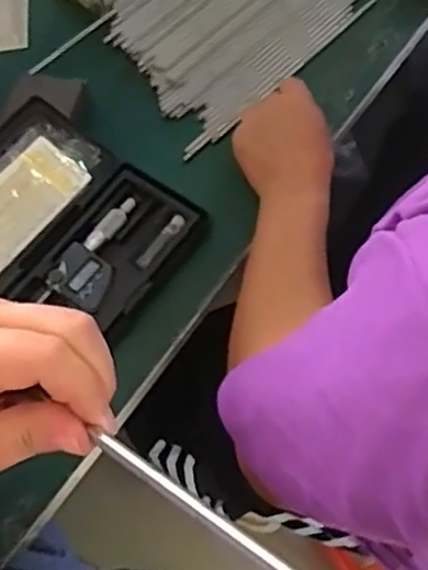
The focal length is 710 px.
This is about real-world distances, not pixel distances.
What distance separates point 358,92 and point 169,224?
0.235 metres

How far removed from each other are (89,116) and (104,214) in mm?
115

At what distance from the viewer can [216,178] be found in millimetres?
671

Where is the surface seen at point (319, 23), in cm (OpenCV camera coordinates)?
(11.2, -27.6, 71.9)

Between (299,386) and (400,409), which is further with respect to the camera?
(299,386)

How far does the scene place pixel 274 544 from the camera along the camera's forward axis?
3.806 feet

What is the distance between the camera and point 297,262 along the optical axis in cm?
59.3

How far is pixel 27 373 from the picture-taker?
26.7cm

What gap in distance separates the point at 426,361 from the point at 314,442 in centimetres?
10.8

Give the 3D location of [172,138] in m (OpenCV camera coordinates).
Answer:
(-0.040, -0.143, 0.681)

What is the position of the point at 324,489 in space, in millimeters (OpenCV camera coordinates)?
(56, 102, 372)

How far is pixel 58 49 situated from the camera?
71.9cm

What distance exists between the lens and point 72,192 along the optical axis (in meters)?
0.640

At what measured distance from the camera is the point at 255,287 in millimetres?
586

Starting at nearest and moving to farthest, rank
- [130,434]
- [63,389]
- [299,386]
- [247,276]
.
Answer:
1. [63,389]
2. [299,386]
3. [247,276]
4. [130,434]

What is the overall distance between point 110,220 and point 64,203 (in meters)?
0.045

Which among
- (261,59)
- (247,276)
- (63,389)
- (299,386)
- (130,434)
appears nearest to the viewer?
(63,389)

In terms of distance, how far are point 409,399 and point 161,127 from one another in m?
0.465

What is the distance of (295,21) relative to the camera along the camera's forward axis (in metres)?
0.721

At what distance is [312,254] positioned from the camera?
595mm

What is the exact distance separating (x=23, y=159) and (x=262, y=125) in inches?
8.60

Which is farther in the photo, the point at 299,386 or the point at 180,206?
the point at 180,206

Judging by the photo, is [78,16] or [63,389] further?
[78,16]
